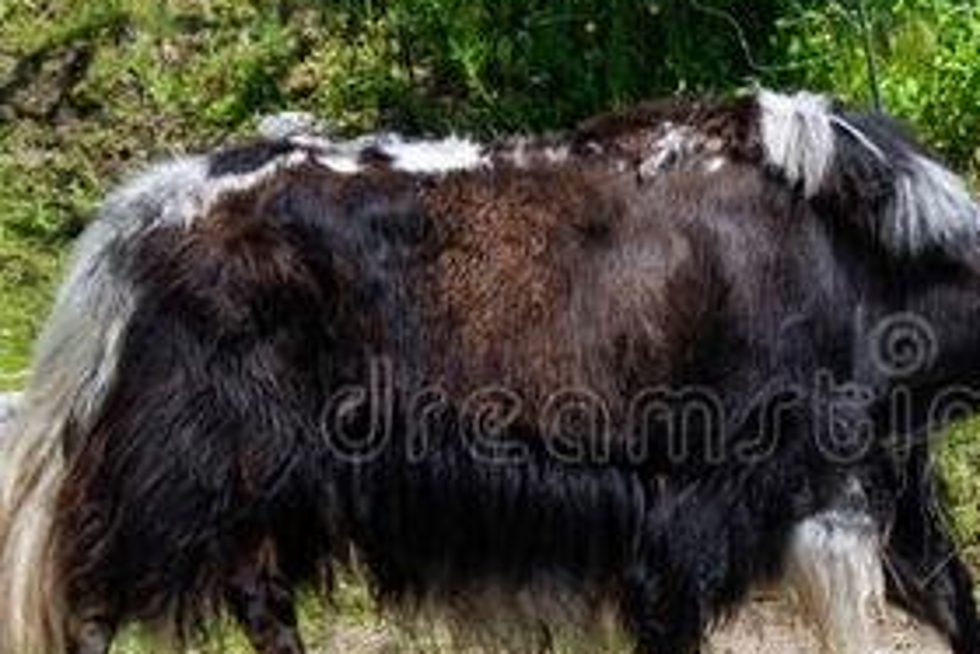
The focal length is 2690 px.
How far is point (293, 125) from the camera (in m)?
9.125
